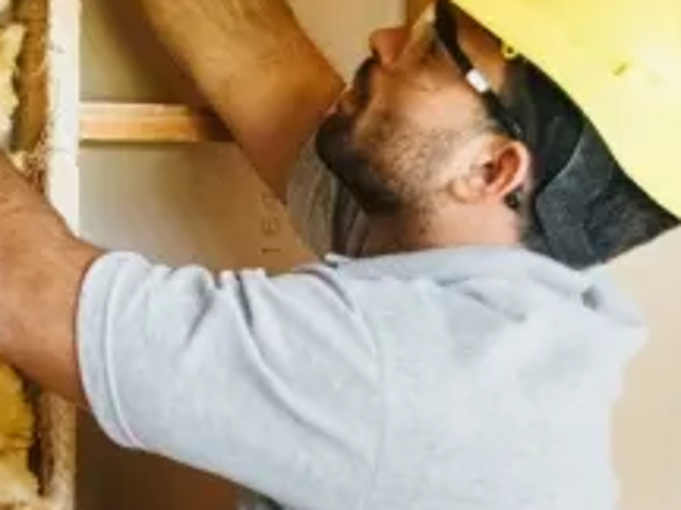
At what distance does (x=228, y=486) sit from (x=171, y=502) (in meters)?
0.09

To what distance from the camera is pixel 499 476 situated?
64.5 inches

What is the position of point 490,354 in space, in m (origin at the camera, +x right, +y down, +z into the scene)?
(0.14, 0.09, 1.59)

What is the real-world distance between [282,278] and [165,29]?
51 cm

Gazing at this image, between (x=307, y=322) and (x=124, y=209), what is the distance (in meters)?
0.70

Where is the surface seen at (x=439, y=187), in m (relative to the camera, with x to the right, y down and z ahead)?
(0.10, -0.07, 1.74)

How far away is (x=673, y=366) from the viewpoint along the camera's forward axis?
2.66 meters

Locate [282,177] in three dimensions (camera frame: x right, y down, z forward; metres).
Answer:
(-0.07, -0.09, 2.03)

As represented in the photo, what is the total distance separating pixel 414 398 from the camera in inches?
60.9

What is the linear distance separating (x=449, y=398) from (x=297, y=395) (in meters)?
0.15

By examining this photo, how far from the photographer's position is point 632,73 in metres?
1.70

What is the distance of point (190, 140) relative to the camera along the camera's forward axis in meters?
2.12

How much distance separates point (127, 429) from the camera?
150 centimetres

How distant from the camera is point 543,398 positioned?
165 cm

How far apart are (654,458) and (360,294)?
3.95 feet

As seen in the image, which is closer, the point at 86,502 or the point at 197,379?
the point at 197,379

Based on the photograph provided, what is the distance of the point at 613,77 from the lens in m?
1.69

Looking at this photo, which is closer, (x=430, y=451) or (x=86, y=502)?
(x=430, y=451)

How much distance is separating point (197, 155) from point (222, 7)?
0.29 meters

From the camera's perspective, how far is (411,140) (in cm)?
173
